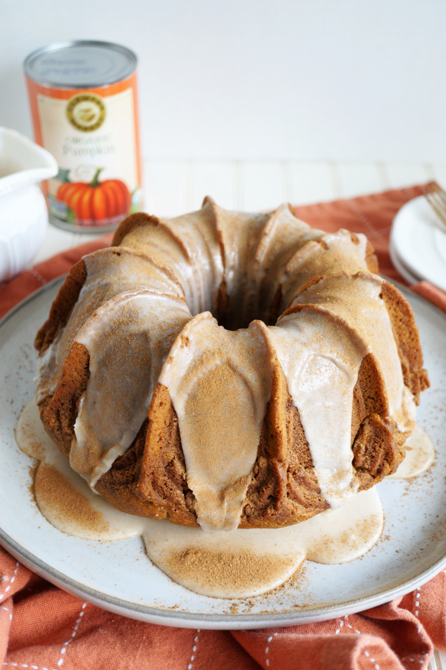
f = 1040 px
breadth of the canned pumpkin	7 centimetres
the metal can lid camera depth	70 centimetres
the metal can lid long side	8 centimetres
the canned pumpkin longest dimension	13 centimetres
